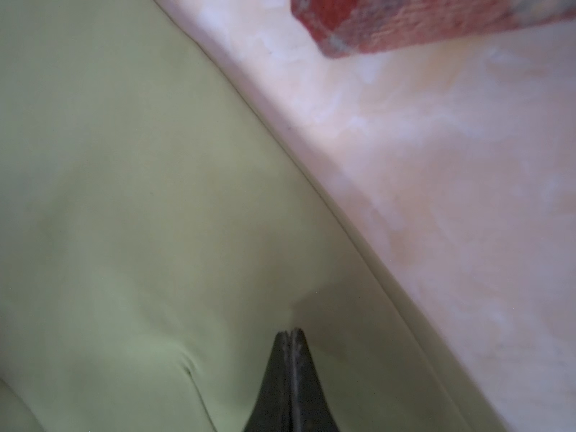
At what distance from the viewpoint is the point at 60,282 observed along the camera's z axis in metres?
0.136

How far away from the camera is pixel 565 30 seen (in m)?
0.081

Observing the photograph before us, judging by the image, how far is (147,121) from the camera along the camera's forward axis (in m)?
0.127

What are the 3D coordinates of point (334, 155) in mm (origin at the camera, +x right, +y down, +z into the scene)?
(20, -25, 102)

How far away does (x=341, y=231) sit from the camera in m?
0.100

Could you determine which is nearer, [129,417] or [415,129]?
[415,129]

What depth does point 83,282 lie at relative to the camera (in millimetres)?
131

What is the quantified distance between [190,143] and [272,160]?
44mm

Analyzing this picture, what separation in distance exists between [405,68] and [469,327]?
95 millimetres

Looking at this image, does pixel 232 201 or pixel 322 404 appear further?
pixel 232 201

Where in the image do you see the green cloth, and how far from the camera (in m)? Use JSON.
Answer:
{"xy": [103, 187], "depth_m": 0.133}

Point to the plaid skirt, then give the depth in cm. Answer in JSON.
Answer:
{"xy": [402, 26], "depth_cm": 7.4}

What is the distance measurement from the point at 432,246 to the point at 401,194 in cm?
2.1

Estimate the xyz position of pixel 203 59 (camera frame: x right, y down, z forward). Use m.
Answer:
(-0.042, -0.074, 0.119)

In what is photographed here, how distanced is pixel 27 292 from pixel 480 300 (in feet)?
0.747

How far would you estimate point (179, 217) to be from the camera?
11.9cm

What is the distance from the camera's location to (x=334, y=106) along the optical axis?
4.02 inches

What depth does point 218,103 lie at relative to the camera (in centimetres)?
11.6
